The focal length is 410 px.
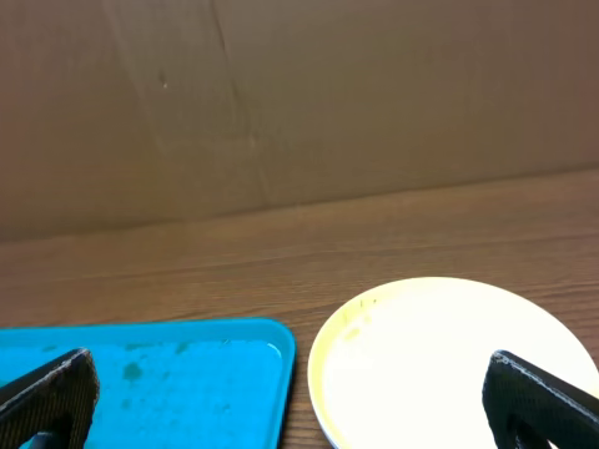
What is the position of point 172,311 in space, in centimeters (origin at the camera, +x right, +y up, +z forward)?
(-14.2, -9.7, 45.0)

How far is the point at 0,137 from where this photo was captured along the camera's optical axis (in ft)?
2.185

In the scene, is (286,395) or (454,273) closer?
(286,395)

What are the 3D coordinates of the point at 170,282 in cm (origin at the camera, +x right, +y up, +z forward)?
(-16.4, -7.4, 50.9)

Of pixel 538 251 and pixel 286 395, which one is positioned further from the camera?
pixel 538 251

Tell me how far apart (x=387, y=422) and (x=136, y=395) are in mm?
210

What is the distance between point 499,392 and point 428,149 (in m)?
0.521

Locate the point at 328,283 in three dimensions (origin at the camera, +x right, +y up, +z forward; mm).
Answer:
(32, -64, 442)

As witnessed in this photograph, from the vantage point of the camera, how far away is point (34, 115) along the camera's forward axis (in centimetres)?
63.3

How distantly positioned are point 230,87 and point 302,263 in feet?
0.891

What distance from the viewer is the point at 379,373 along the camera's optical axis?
12.08 inches

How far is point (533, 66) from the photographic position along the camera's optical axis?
498 millimetres

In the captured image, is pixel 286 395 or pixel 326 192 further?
pixel 326 192

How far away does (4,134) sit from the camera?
661 mm

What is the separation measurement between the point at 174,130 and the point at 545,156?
0.529 meters

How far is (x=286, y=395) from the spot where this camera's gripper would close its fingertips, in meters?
0.228

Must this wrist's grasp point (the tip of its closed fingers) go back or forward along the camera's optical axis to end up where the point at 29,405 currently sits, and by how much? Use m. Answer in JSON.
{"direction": "back", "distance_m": 0.025}

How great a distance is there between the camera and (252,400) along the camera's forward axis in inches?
12.40

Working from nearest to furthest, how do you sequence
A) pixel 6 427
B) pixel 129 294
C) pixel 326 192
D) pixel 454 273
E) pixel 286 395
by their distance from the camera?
pixel 6 427
pixel 286 395
pixel 454 273
pixel 129 294
pixel 326 192

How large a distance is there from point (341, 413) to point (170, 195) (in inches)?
19.50

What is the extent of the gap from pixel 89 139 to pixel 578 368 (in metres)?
0.679

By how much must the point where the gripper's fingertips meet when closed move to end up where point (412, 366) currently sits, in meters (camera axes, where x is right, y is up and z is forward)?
(0.088, -0.073, 0.214)

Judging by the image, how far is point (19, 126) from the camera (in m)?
0.648

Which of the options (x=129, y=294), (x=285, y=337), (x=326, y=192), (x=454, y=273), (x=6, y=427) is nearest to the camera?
(x=6, y=427)

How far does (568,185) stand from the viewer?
20.83 inches

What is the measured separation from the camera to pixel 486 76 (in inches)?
20.16

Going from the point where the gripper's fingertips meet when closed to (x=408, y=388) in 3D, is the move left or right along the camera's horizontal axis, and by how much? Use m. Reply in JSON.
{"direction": "right", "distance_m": 0.081}
